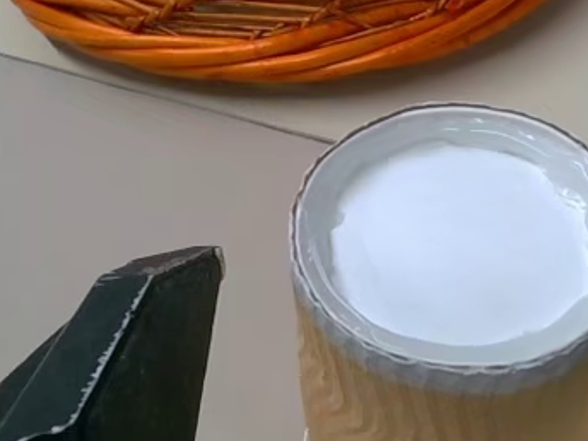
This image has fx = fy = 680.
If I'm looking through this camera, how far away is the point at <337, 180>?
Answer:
10.7 cm.
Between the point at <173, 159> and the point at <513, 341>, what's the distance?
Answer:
16.0 cm.
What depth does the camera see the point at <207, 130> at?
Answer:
23.2 cm.
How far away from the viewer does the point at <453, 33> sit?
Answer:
23.4 cm.
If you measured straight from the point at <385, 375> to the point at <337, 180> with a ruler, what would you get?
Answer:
3.4 cm.
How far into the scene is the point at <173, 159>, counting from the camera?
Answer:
22.5 cm.
